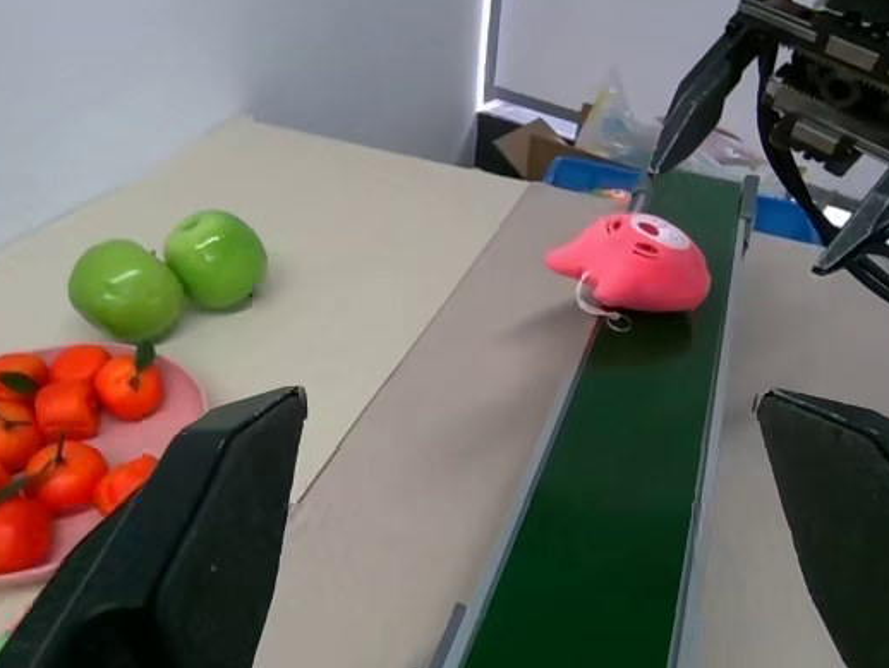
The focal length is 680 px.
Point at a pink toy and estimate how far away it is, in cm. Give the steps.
Location: (637, 265)
Edge pixels: (546, 261), (706, 261)
Apparent size = 706 - 546 = 160 px
Actual size: about 9.9 cm
Depth = focal length * actual size / apparent size = 680 * 9.9 / 160 = 42.1 cm
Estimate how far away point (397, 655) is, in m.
0.325
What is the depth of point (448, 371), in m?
0.495
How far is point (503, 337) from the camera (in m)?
0.527
